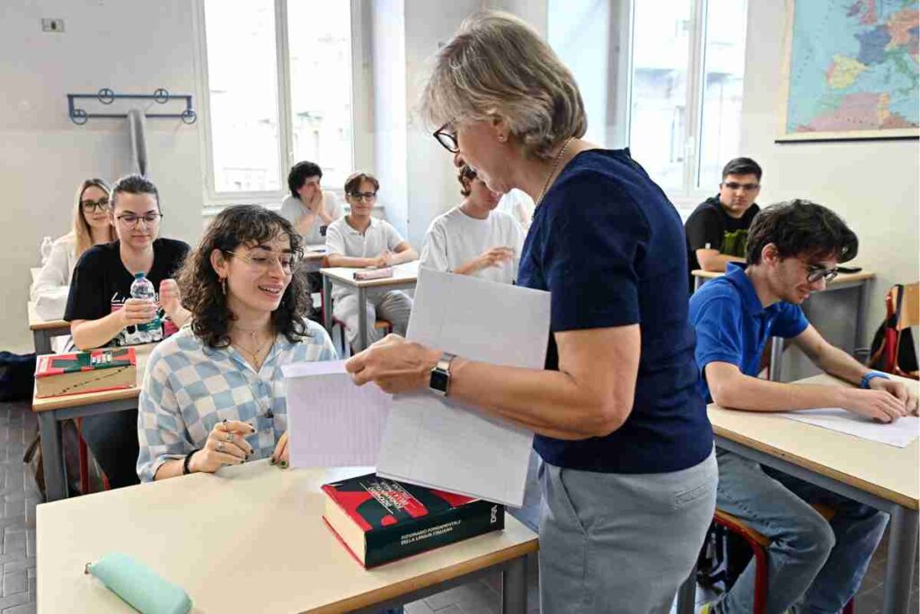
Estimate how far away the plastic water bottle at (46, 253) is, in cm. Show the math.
Endpoints: (50, 236), (41, 267)
True span ≈ 19.1 cm
Span in pixels = √((50 − 41)² + (267 − 236)²) = 32 px
Focal length ≈ 740 px
Depth = focal length × true span / span in pixels = 740 × 19.1 / 32 = 441.7 cm
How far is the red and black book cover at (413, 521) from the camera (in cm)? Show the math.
Endpoints: (343, 544), (501, 505)
True span ≈ 26.2 cm
Span in pixels = √((501 − 343)² + (544 − 505)²) = 163 px
Depth = focal length × true span / span in pixels = 740 × 26.2 / 163 = 118.9 cm
